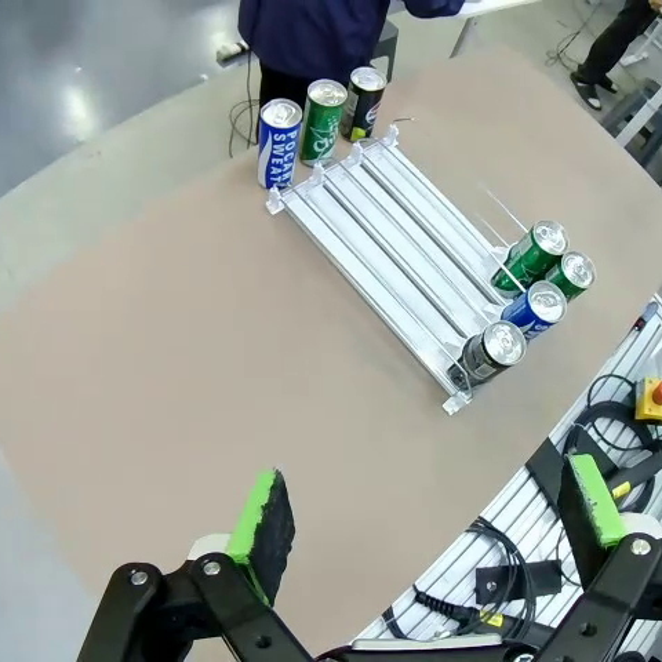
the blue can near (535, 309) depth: 54.5 centimetres
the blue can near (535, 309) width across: 6.5 centimetres
